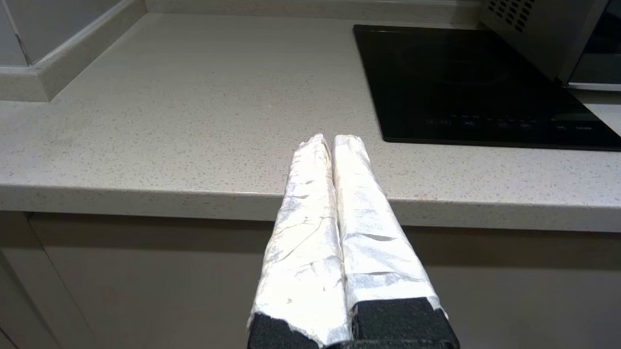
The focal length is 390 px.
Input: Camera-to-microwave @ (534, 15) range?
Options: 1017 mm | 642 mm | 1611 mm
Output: 642 mm
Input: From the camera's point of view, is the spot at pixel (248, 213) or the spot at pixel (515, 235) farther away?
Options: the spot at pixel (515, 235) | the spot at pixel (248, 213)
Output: the spot at pixel (515, 235)
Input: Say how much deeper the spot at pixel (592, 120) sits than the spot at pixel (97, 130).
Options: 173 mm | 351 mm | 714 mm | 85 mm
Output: 85 mm
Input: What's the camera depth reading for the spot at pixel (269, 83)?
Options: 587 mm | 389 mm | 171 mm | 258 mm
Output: 587 mm
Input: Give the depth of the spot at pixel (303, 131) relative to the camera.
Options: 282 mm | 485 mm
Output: 485 mm
